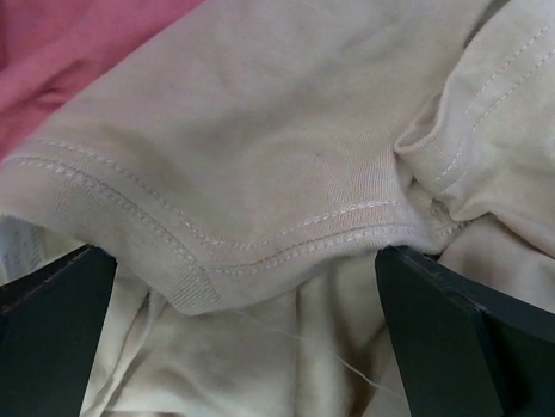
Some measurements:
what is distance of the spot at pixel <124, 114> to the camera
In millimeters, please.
127 mm

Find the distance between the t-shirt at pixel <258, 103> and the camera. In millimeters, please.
138 mm

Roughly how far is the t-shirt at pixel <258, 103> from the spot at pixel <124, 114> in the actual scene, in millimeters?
39 mm

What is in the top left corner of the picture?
Pinkish-red cloth

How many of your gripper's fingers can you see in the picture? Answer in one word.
Two

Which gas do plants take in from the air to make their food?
Carbon dioxide

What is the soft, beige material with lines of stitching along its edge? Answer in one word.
Fabric

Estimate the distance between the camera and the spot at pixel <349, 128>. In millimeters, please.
148 mm

